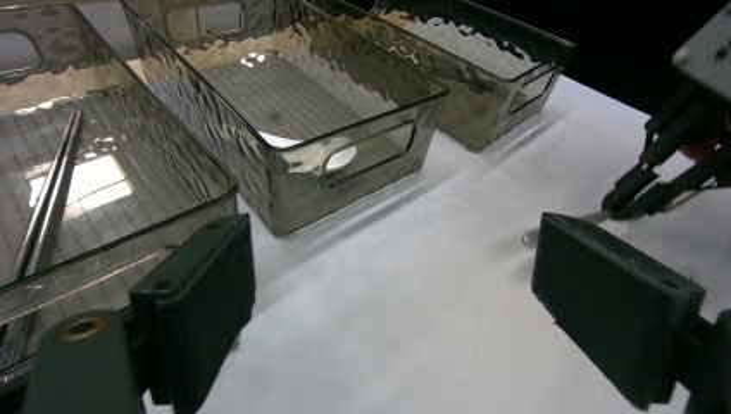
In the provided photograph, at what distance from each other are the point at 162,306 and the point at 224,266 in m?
0.02

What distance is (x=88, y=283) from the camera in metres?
0.15

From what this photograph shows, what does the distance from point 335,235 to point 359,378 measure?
0.325ft

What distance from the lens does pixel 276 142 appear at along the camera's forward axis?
0.33 metres

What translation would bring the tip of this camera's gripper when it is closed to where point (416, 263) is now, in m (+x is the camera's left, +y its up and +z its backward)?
(-0.025, -0.032, -0.144)

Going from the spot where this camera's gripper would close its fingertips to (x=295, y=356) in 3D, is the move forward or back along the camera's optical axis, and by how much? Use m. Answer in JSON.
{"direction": "forward", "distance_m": 0.088}

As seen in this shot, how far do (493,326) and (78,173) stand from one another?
307 millimetres

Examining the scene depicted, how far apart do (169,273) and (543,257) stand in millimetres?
82

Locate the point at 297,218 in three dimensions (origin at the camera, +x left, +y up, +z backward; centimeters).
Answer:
(4.4, -0.8, -24.9)

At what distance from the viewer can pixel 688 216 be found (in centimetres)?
33.9

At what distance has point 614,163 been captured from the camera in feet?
1.26

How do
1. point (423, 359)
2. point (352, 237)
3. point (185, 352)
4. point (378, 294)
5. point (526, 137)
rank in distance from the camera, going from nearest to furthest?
point (185, 352) → point (423, 359) → point (378, 294) → point (352, 237) → point (526, 137)

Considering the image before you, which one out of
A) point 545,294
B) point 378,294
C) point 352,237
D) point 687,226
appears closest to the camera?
point 545,294

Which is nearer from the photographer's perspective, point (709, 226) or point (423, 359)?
point (423, 359)

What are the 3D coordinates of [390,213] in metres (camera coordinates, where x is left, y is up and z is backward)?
(-0.020, -0.005, -0.287)

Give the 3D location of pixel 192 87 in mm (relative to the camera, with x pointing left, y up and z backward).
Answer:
(121, 84, -262)

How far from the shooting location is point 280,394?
18.6 centimetres

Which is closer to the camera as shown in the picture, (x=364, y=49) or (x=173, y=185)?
(x=173, y=185)

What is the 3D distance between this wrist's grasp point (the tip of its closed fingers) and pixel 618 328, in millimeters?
59

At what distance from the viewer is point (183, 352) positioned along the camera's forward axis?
0.216 ft

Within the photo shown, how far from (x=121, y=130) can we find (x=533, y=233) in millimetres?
343

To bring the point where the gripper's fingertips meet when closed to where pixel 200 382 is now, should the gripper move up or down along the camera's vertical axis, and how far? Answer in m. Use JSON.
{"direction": "down", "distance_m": 0.027}

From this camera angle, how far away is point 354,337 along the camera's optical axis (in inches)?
8.36

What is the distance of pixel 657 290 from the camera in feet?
0.20

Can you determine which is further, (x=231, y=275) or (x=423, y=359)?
(x=423, y=359)

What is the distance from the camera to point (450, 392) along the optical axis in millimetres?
197

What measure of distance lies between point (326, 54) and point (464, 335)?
0.29 m
